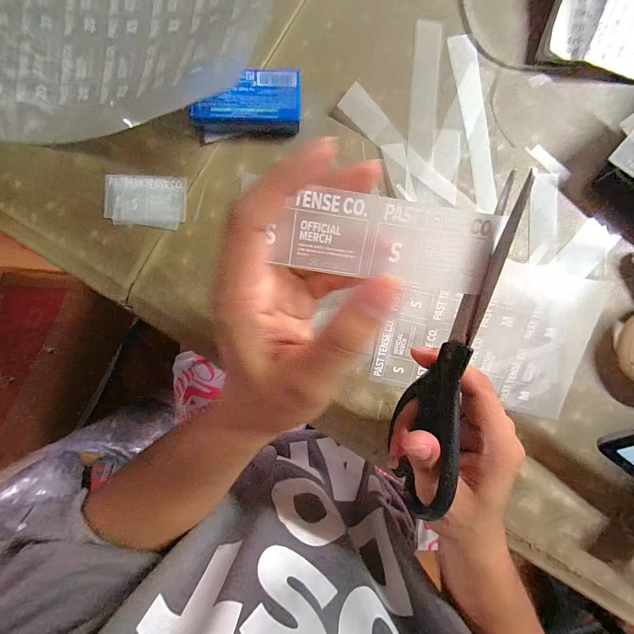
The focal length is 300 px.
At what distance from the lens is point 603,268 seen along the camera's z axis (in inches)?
10.72

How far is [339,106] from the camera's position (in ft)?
0.840

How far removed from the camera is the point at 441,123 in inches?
10.37

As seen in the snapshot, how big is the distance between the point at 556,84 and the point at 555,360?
0.791ft

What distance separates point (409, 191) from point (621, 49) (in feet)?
0.672

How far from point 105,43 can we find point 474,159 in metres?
0.335

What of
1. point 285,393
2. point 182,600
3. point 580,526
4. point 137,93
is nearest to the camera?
point 285,393

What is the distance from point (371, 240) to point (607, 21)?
301 mm

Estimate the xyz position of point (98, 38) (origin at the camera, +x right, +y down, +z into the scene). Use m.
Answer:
(-0.187, -0.239, 0.260)

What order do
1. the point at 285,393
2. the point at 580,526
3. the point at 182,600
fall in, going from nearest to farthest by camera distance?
the point at 285,393 < the point at 182,600 < the point at 580,526

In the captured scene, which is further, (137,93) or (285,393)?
(137,93)

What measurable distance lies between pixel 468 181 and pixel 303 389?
0.248 meters

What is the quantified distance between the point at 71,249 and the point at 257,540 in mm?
288

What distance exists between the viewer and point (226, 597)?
198 mm

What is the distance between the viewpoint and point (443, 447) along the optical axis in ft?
0.522

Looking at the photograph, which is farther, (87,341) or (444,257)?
(87,341)

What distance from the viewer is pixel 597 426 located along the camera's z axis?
0.273 m

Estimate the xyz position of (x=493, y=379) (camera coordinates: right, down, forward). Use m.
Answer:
(0.157, 0.055, 0.268)

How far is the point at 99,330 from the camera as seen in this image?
83.0 centimetres

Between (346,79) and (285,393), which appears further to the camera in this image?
(346,79)

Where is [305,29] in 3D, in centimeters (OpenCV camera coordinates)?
(-1.0, -24.1, 25.3)

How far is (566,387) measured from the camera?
0.269 metres

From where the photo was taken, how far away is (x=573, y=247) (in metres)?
0.270
